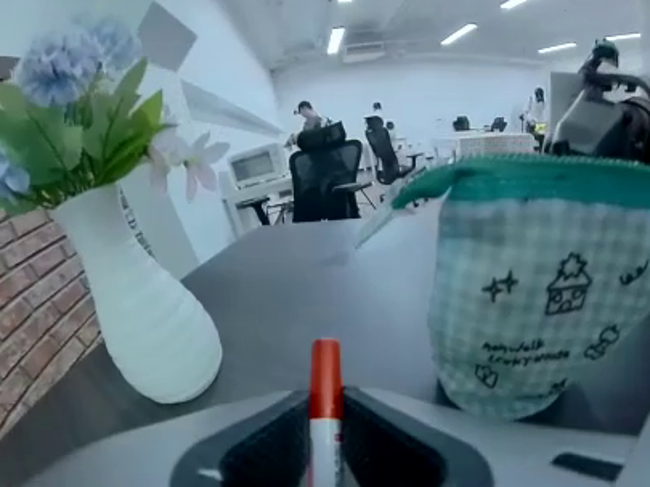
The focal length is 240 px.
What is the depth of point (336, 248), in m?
0.447
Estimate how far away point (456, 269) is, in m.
0.110
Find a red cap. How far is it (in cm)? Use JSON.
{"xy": [326, 373], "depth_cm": 10.6}
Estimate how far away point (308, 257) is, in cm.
43.4
